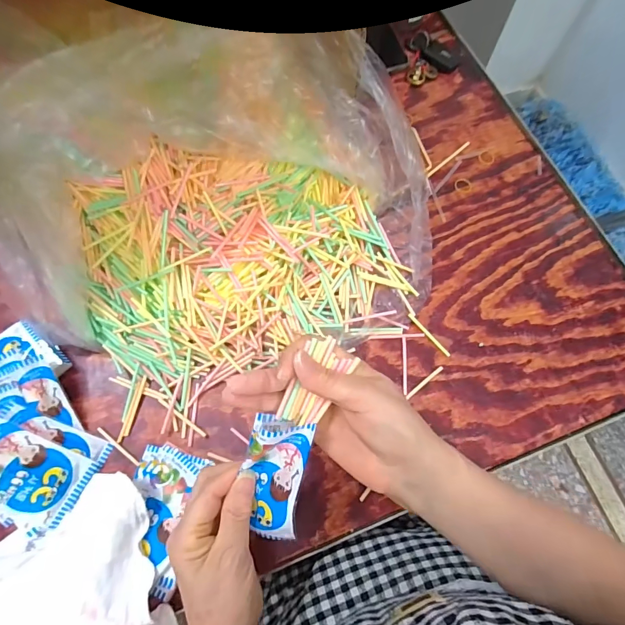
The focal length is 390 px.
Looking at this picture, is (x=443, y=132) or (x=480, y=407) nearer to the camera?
(x=480, y=407)

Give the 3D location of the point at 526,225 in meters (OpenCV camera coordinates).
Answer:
(0.263, -0.107, 0.477)

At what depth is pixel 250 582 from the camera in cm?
27.3

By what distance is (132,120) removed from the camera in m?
0.388

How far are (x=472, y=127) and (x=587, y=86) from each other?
39.27 inches

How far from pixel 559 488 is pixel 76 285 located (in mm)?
1103

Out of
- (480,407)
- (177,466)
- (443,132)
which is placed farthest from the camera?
(443,132)

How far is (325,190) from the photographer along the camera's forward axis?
0.453 m

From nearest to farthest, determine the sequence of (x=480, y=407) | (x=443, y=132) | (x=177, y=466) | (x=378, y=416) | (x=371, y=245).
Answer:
(x=378, y=416) → (x=177, y=466) → (x=480, y=407) → (x=371, y=245) → (x=443, y=132)

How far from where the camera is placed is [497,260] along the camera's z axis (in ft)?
1.515

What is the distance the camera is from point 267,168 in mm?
436

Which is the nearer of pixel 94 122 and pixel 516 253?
pixel 94 122

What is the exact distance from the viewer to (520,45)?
1.199m

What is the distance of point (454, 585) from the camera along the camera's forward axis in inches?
12.72

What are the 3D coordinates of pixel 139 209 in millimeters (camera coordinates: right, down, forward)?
(-184, -109, 413)

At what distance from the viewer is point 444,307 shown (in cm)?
44.2

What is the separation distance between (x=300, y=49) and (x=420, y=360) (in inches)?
13.71

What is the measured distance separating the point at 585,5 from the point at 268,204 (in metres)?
1.160

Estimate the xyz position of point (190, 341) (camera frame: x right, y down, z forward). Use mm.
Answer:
(-131, 31, 417)

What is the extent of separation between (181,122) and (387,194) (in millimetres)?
235

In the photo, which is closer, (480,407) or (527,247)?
(480,407)

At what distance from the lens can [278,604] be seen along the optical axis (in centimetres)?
39.7

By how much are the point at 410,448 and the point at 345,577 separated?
17.4 cm
